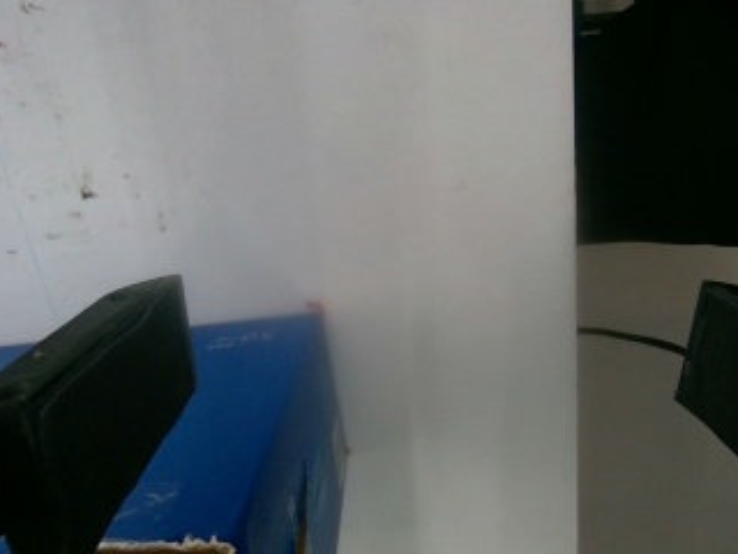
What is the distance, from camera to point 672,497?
1.136 metres

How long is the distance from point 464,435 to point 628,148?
266mm

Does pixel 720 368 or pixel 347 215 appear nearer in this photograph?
pixel 720 368

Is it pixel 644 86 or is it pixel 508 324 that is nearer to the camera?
pixel 508 324

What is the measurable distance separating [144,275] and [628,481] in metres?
1.202

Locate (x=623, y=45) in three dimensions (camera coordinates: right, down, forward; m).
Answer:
(0.204, -0.186, 0.392)

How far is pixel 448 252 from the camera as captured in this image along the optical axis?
27.2 centimetres

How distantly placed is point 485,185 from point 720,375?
192 mm

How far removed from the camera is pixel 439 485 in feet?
1.043

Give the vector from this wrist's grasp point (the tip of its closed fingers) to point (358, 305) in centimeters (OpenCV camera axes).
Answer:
(-1.9, 0.9, 17.1)

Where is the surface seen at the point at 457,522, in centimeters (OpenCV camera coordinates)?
(5.9, 16.2, 32.6)

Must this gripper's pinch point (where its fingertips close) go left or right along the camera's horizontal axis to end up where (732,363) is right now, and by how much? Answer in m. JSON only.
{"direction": "right", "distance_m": 0.044}

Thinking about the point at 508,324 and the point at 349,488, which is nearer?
the point at 508,324

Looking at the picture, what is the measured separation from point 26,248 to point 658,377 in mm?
1134

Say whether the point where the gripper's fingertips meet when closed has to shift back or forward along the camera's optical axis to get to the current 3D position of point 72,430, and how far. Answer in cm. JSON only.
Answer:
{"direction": "back", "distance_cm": 5.0}

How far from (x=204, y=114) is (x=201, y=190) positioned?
1.53 inches

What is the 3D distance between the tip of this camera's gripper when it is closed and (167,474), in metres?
0.106

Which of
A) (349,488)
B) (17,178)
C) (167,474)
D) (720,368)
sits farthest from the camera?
(349,488)

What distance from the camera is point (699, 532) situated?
1165mm

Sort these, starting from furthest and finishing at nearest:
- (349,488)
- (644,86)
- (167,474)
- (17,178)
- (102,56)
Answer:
(644,86) > (349,488) > (17,178) > (102,56) > (167,474)

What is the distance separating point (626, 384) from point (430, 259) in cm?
96.3

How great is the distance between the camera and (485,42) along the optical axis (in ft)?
0.790

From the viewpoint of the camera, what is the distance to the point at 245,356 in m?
0.239

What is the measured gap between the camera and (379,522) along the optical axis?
0.329 m

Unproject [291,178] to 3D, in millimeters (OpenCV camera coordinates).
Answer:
(-40, -51, 264)

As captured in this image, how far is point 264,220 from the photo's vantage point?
0.890 ft

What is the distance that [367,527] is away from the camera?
0.330 metres
